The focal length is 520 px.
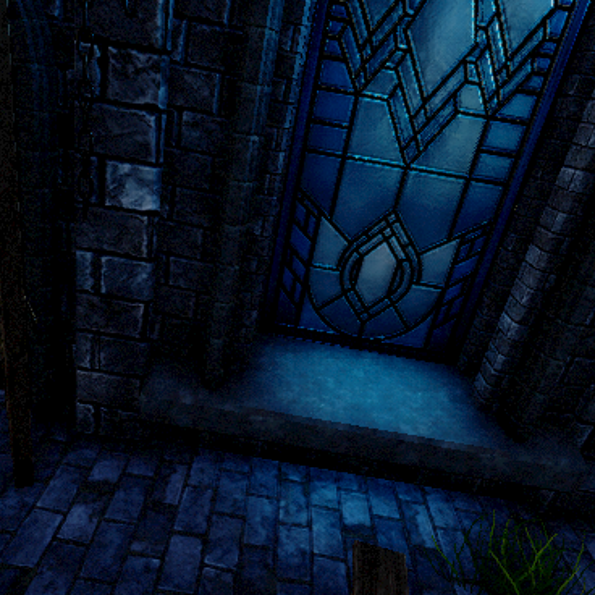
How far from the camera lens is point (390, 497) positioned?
10.5 feet

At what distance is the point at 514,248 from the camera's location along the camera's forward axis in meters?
3.14

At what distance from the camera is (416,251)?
3250 millimetres

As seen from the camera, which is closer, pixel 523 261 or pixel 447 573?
pixel 447 573

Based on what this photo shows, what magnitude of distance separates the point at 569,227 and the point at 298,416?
164 cm

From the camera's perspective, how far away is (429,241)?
10.6ft

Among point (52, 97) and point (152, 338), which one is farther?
point (152, 338)

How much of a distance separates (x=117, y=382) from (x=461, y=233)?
223 cm

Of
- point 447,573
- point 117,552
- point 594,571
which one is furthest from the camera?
point 594,571

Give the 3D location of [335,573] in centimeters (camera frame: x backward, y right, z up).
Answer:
(-253, 19, -142)

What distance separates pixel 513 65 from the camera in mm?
2935

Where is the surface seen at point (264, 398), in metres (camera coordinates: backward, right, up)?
(-2.82, -0.19, -0.57)

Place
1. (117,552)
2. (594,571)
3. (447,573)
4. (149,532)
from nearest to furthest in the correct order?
(117,552)
(149,532)
(447,573)
(594,571)

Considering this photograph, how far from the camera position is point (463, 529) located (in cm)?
305

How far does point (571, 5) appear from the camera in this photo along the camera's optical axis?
285cm

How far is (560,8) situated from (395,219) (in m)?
1.22

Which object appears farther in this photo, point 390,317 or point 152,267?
point 390,317

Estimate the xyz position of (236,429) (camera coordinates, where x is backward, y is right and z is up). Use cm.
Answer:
(-276, -34, -73)

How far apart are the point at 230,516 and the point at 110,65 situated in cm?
234

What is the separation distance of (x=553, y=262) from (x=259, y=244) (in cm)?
150

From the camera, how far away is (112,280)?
279 centimetres

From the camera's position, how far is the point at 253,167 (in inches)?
96.2

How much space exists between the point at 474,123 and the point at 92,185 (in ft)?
6.67
